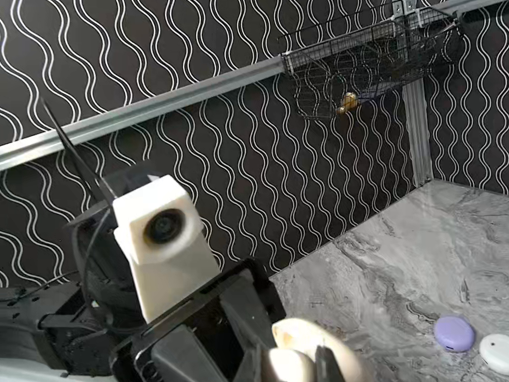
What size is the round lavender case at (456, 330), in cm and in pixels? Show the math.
Real size ~ 4.6 cm
Edge pixels: (442, 345), (466, 321)
Apparent size = sqrt((466 - 442)**2 + (345 - 321)**2) = 34 px
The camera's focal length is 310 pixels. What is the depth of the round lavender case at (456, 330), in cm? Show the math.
Depth = focal length * real size / apparent size = 310 * 4.6 / 34 = 41.9 cm
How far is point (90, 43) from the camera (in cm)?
48.3
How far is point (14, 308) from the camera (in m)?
0.295
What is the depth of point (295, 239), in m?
0.758
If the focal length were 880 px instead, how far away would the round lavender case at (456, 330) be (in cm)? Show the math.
Depth = focal length * real size / apparent size = 880 * 4.6 / 34 = 119.1 cm
